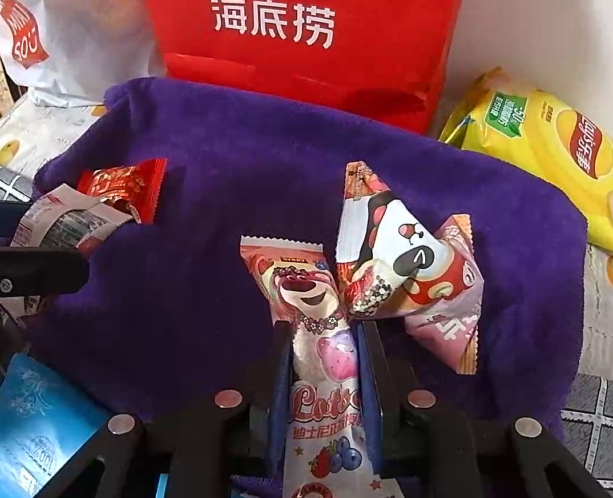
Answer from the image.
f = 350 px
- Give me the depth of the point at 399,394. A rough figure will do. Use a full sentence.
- In camera coordinates, the point at 399,394 has a depth of 81 millimetres.
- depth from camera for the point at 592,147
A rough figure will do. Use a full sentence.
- Relative to the camera, the point at 592,147 sits at a depth of 196 millimetres.
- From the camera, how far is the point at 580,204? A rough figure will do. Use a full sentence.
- In this image, the depth of the point at 580,204 is roughly 185 millimetres.
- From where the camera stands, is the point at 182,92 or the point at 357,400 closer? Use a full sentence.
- When the point at 182,92 and the point at 357,400 are compared by distance to the camera, the closer is the point at 357,400.
